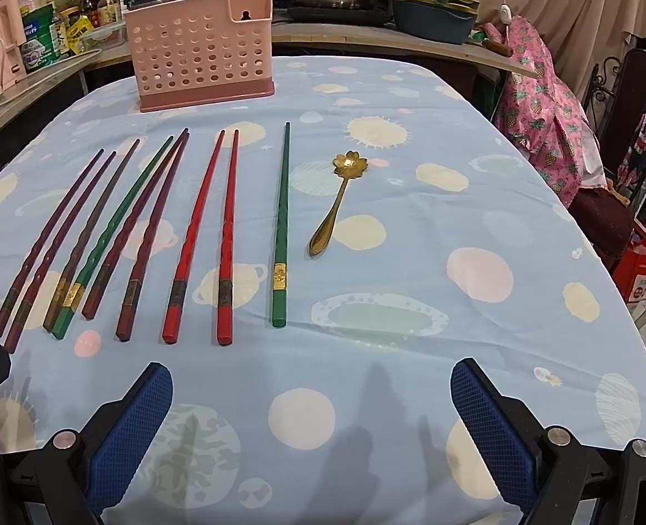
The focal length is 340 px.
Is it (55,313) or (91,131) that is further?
(91,131)

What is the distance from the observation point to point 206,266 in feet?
0.666

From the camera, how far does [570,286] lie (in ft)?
0.649

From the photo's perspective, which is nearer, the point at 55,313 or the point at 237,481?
the point at 237,481

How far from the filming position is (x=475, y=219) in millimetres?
240

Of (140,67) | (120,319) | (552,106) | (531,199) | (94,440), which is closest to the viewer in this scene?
(94,440)

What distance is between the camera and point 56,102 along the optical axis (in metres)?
0.517

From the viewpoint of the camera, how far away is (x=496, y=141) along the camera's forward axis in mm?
341

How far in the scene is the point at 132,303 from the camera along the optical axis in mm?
176

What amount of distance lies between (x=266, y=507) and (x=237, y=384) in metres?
0.060

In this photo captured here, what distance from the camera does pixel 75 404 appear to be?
5.27 inches

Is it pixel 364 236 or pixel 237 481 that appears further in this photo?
pixel 364 236

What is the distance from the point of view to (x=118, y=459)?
0.065 m

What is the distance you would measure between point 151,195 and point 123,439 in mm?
226

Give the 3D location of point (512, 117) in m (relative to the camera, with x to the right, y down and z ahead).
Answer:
(0.521, -0.399, 0.782)

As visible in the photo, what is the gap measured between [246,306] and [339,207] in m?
0.102

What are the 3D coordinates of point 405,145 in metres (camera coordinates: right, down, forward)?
(0.080, -0.113, 0.313)

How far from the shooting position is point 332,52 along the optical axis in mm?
652

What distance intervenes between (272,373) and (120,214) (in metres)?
0.180

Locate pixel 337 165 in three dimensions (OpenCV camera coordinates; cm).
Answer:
(1.2, -8.1, 28.0)

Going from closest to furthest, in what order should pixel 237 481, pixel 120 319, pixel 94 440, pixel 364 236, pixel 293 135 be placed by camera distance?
pixel 94 440
pixel 237 481
pixel 120 319
pixel 364 236
pixel 293 135

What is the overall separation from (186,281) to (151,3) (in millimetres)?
958

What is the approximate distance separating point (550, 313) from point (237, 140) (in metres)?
0.298
